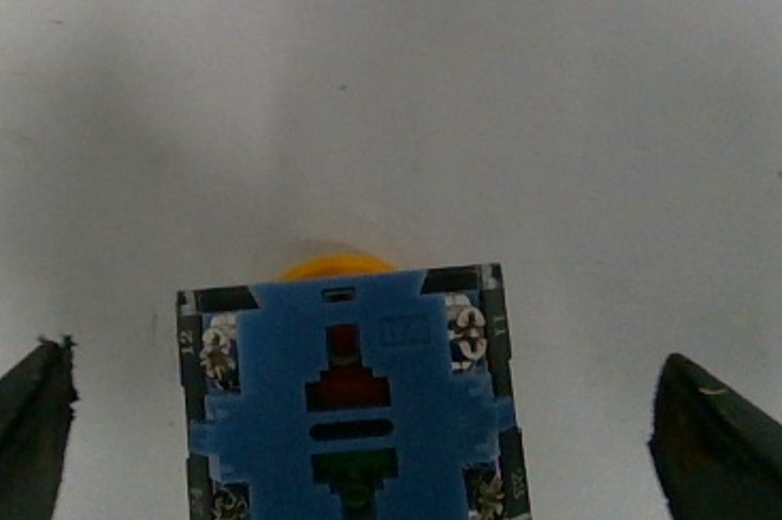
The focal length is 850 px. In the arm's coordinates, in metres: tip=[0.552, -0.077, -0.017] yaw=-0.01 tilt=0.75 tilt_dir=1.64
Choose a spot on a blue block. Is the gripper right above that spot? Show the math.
Blue block: at (354, 455)
Spot straight below the gripper: (351, 345)
Offset right in the picture ≈ 0.000 m
Offset up in the picture ≈ -0.011 m
Picture right, in the arm's axes = (cos(yaw), sin(yaw)) = (cos(-0.01), sin(-0.01)) = (1.000, -0.010)
Picture up, in the arm's axes = (-sin(yaw), cos(yaw)) = (0.010, 1.000)
Move = offset right × picture right + offset up × picture up = 0.000 × (1.000, -0.010) + (-0.011) × (0.010, 1.000) = (0.000, -0.011) m
New position = tip + move = (0.552, -0.077) + (0.000, -0.011) = (0.552, -0.088) m
Length of the move = √(0.000² + (-0.011)²) = 0.011 m
Lined up (within 0.02 m)? 0.011 < 0.02, so yes
